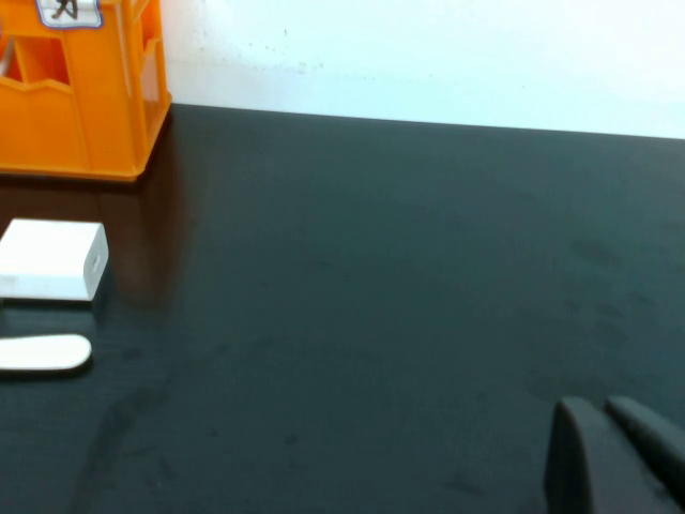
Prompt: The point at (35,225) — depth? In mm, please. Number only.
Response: 393

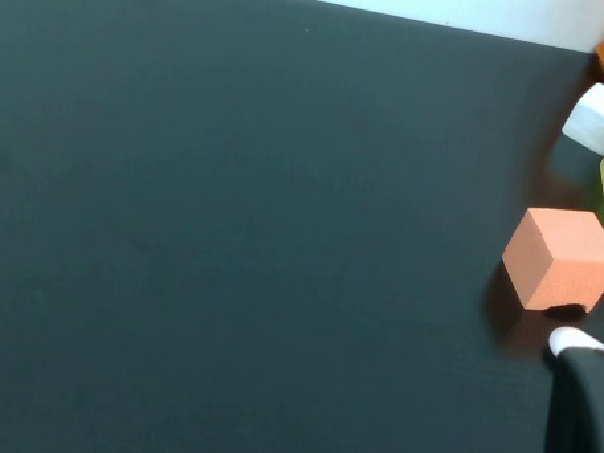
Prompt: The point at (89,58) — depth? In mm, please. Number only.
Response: 476

